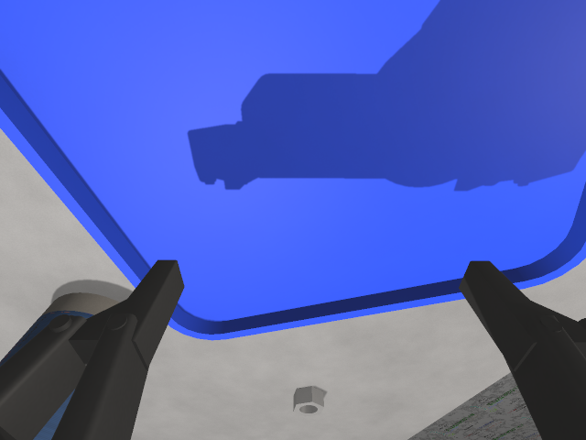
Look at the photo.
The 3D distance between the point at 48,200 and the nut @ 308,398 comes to 24.5cm.
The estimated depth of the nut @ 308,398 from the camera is 25.6cm.
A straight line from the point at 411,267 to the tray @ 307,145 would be 10.2cm long.
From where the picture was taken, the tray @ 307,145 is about 13.4cm away.
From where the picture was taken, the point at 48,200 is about 15.6cm away.
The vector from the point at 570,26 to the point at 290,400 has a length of 32.0cm.
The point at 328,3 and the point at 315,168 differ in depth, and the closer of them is the point at 328,3.
